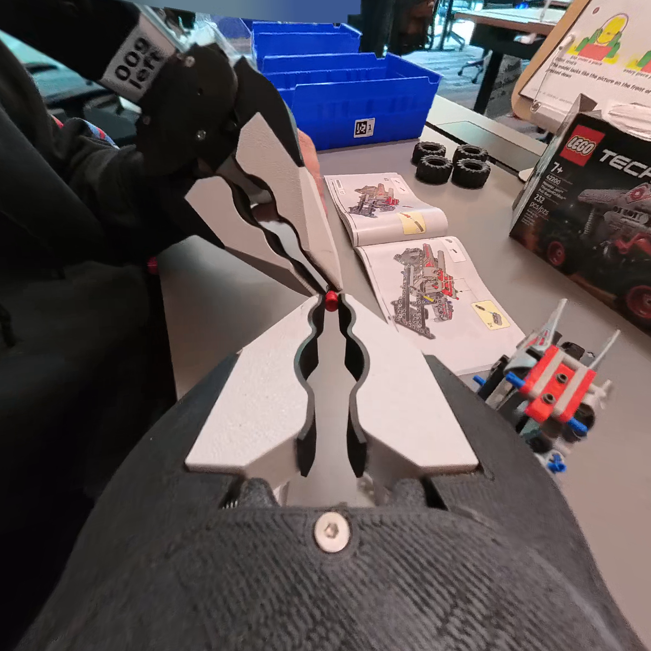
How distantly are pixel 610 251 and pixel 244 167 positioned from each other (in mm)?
361

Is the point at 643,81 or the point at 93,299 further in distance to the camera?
the point at 643,81

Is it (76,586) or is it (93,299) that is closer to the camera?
(76,586)

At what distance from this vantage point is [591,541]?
0.610ft

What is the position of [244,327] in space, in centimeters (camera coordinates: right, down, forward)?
(-7.8, 0.2, 29.2)

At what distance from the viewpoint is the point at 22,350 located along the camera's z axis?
0.187 m

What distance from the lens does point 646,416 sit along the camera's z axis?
23.8 centimetres

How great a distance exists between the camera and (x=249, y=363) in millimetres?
91

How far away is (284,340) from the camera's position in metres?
0.101

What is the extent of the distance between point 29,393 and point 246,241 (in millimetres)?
157

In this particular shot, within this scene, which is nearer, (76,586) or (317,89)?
(76,586)

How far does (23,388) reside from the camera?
0.177 m

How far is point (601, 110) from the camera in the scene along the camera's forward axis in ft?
0.953

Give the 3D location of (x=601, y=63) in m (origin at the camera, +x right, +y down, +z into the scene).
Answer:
(0.350, -0.332, 0.369)

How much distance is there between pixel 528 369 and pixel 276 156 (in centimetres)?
18.5

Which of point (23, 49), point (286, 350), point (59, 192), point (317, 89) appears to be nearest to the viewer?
point (286, 350)

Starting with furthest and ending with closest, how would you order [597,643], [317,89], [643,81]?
[317,89] → [643,81] → [597,643]

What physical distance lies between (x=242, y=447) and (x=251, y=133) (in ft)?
0.527

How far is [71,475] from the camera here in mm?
206

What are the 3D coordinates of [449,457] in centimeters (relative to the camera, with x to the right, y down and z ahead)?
(2.7, 2.9, 6.5)

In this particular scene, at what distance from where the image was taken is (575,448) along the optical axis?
0.222 meters

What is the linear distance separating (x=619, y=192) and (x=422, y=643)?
39.5cm

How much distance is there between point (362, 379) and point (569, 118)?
0.416 metres
